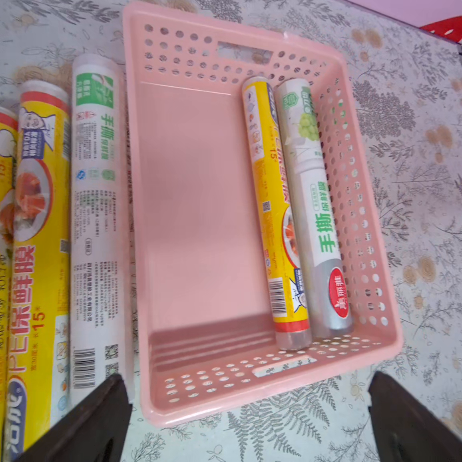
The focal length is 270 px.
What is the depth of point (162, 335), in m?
0.274
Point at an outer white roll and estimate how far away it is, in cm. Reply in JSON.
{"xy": [101, 304], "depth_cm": 22.2}
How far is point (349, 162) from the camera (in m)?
0.333
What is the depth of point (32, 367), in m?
0.205
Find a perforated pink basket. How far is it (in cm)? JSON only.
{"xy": [213, 363], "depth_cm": 28.0}
